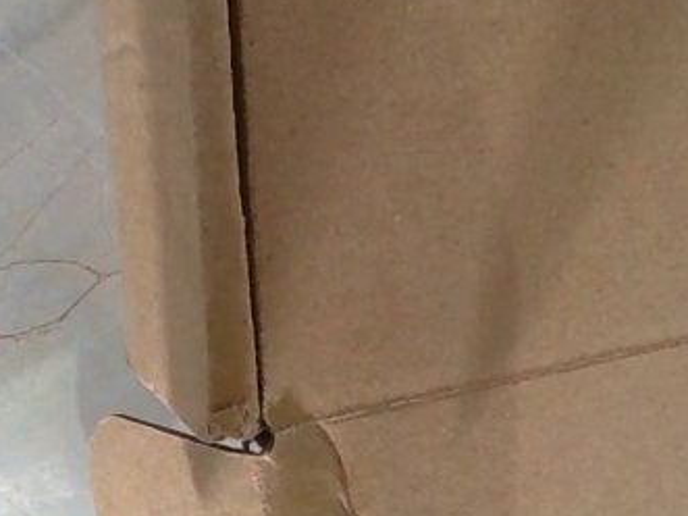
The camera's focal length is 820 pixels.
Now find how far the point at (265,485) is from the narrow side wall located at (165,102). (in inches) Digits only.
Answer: 1.6
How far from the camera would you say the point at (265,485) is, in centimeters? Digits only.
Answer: 8.7
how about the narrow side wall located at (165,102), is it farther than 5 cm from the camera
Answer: Yes
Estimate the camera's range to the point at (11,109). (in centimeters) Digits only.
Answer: 11.7
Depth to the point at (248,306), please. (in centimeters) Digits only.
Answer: 8.4
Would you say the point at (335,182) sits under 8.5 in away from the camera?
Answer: Yes
